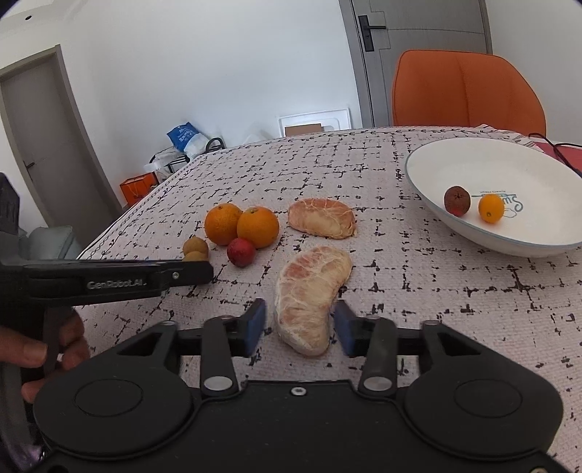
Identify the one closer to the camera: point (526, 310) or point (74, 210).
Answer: Point (526, 310)
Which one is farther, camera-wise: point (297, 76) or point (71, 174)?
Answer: Point (71, 174)
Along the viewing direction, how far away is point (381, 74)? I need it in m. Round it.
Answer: Approx. 1.3 m
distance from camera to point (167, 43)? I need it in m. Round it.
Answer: Approx. 1.4 m
